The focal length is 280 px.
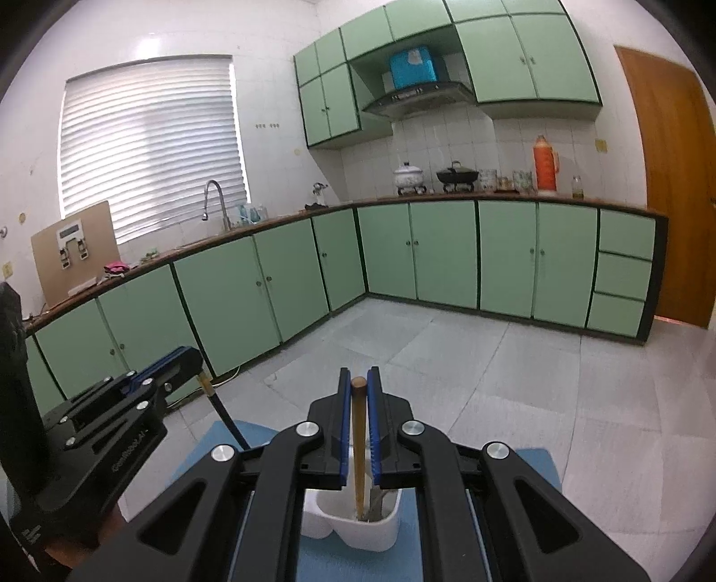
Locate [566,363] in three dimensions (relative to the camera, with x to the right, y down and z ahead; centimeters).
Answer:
(106.7, 29.7, 107.8)

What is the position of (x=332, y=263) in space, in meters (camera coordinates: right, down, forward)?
(-0.177, -0.302, 1.936)

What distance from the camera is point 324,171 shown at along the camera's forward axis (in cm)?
239.4

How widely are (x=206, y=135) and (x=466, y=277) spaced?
209.8 centimetres

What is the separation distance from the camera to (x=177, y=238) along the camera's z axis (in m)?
1.528

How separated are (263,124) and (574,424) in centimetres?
278.0

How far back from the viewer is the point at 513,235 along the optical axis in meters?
1.329

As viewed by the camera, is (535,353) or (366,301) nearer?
(535,353)

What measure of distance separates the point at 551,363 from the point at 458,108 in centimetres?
189.8

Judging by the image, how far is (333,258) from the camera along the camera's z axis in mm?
1939

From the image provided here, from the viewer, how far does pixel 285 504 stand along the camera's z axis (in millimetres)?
47

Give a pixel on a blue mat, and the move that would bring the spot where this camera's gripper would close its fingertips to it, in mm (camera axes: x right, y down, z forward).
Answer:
(541, 464), offset (259, 188, 144)

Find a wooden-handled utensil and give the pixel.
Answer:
[358, 439]

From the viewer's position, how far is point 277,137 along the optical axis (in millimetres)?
1948

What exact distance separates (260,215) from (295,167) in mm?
589

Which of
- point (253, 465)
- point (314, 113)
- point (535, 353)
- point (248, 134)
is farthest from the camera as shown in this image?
point (314, 113)

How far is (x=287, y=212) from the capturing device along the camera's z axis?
217.8cm

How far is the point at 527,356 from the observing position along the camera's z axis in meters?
1.216

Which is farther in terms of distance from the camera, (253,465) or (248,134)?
(248,134)
